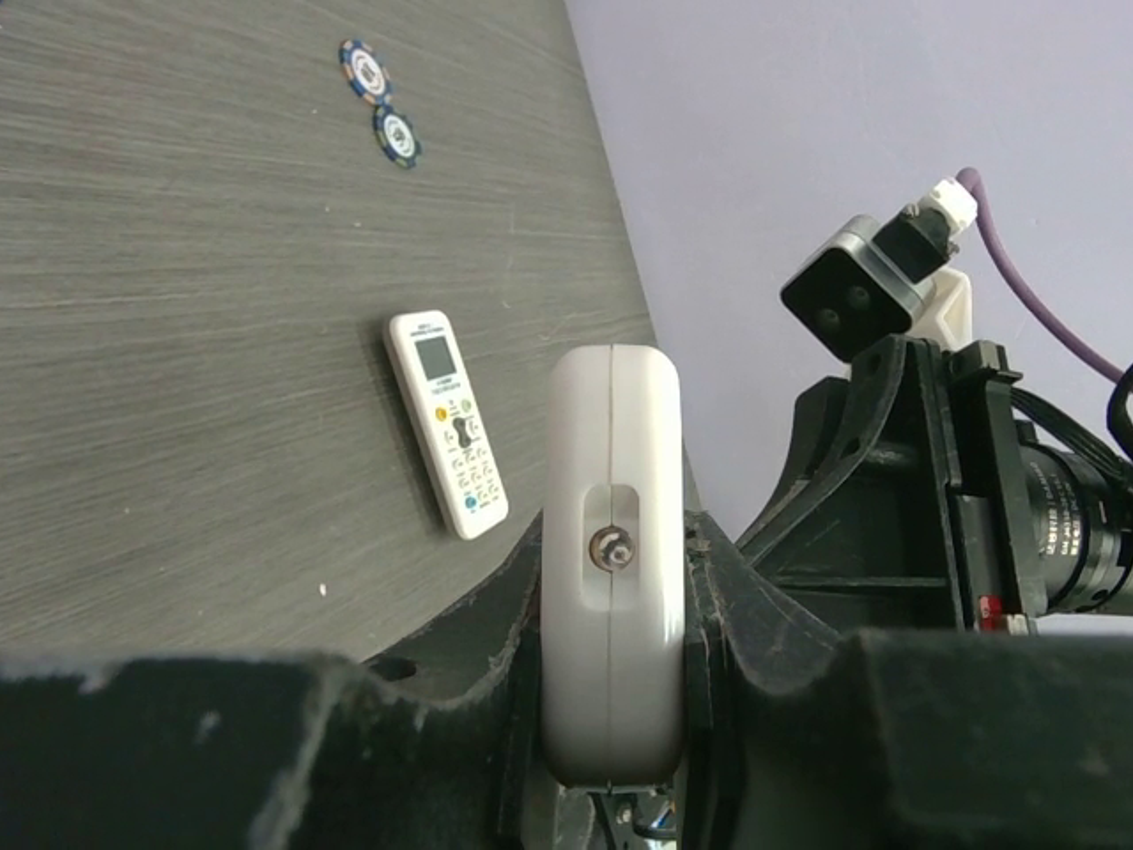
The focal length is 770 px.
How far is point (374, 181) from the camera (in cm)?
45.5
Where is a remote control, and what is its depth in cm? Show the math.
Position in the image: (450, 425)
Edge pixels: (411, 315), (485, 531)
Size in the image = √((485 - 411)² + (531 - 315)²) = 228 px
True size ≈ 13.0 cm
Distance = focal length × true size / size in the image = 770 × 13.0 / 228 = 43.9 cm
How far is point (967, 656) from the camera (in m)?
0.03
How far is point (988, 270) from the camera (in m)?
0.73
